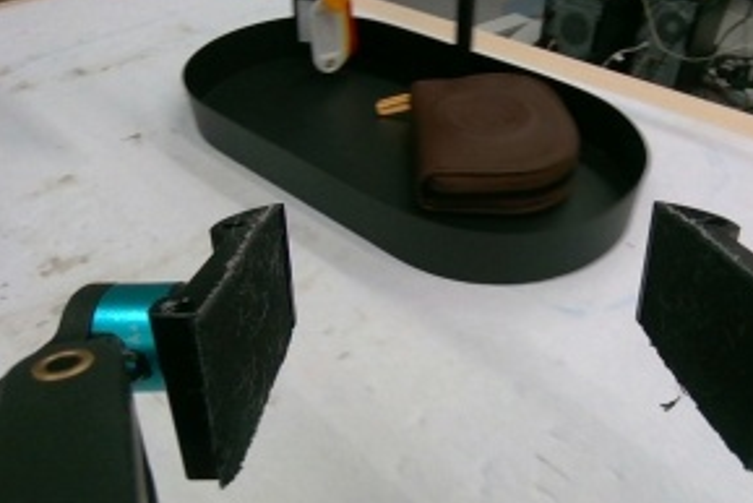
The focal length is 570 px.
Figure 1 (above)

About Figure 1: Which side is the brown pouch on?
right

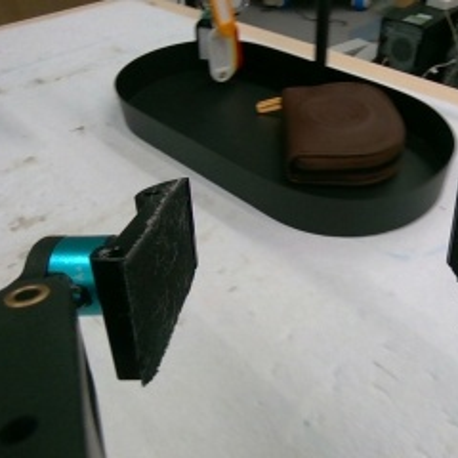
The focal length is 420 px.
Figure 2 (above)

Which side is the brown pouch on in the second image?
right

